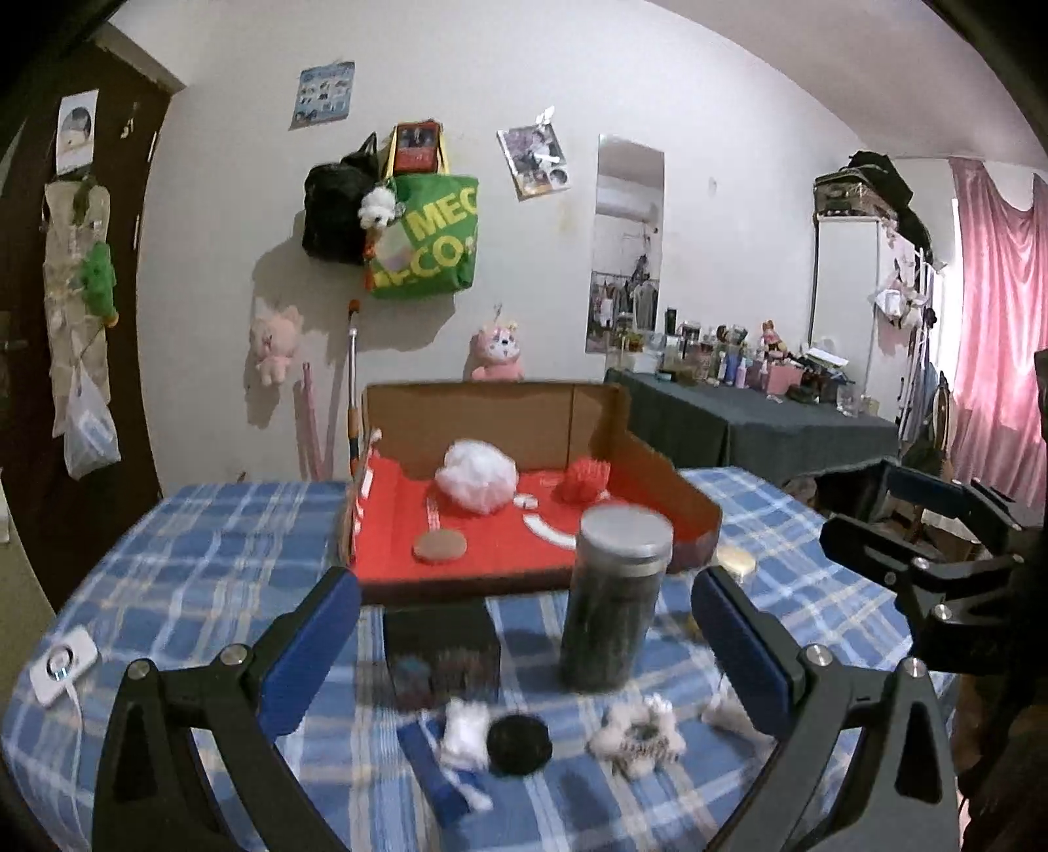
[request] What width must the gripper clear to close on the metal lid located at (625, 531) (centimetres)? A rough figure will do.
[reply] 5
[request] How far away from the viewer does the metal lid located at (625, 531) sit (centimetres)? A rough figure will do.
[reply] 23
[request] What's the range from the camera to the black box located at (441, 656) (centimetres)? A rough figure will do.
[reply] 21
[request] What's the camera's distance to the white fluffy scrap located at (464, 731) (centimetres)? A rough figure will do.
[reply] 19
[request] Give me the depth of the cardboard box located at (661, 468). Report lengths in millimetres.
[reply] 476
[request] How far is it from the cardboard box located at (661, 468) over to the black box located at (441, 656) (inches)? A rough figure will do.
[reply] 14
